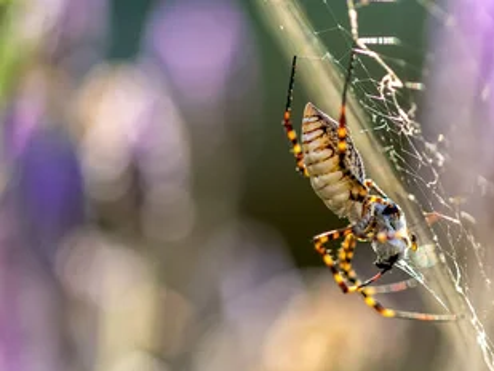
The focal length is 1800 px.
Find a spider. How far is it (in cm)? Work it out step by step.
Location: (350, 202)
Edge pixels: (293, 58), (402, 317)
Span in the image = sqrt((402 - 293)**2 + (317 - 58)**2) = 281 px
Real span ~ 3.3 cm
Depth = focal length * real span / span in the image = 1800 * 3.3 / 281 = 21.1 cm
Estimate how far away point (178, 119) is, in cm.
23.9
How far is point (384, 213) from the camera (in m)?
0.22
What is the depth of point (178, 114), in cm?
24.0
